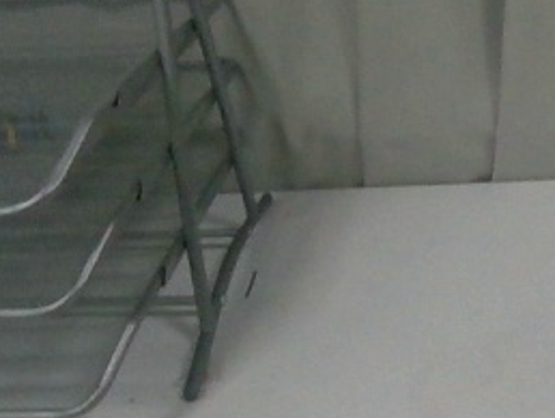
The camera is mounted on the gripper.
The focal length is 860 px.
Q: What's the camera's distance to the point at <536, 194>? Report lengths in centimetres.
A: 74.7 centimetres.
Q: How far does the point at <295, 244> sit from the point at <319, 134>? Report lengths in centimetres.
A: 11.3 centimetres.
Q: The point at <446, 70> nearer to the lens than the point at <121, 100>? (yes/no)
A: No.
Q: What is the direct line distance between the point at <235, 134> and the point at <121, 100>? Report lengths in centimetres.
A: 19.6 centimetres.
Q: distance from camera to the point at <295, 244>? Report lengths in centimetres.
A: 70.8 centimetres.
Q: Is the point at <235, 134> out past 51 centimetres from the camera? (yes/no)
A: Yes.
Q: Please report the distance between the lens and the point at <319, 134>. Report lengths in centimetres.
A: 76.7 centimetres.
